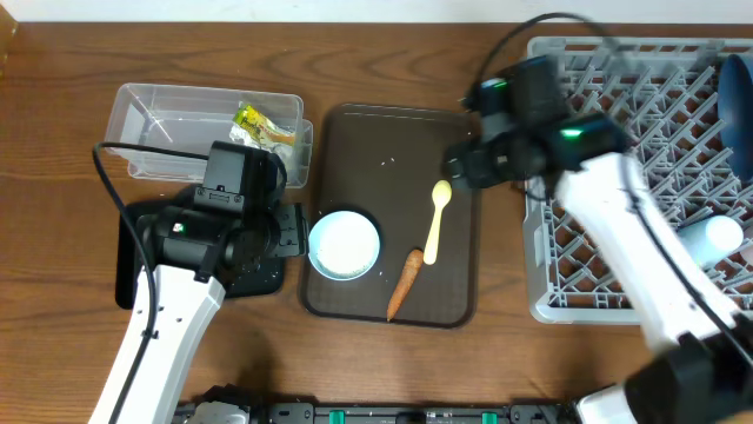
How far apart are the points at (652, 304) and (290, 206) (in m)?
0.399
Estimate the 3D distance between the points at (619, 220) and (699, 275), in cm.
7.4
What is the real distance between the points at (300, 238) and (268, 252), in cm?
4.3
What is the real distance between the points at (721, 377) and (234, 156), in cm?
47.7
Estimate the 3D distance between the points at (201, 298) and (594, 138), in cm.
38.8
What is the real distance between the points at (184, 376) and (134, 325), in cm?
6.1
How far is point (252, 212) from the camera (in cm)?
60.7
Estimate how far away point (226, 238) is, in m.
0.478
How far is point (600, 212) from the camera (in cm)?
47.9
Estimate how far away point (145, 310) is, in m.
0.446
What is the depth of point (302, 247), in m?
0.666
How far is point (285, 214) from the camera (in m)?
0.649
